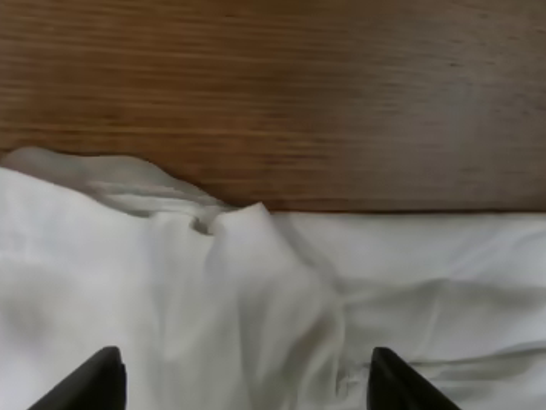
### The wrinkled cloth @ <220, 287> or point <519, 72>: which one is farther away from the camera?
Point <519, 72>.

